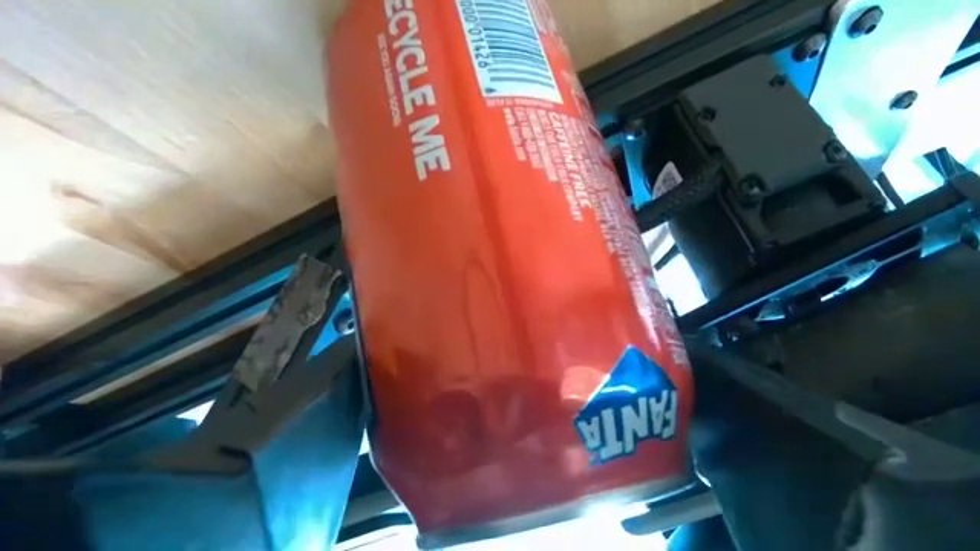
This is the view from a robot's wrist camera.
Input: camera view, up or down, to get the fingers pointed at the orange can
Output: Up.
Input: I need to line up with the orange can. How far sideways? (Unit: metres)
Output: Left by 0.008 m.
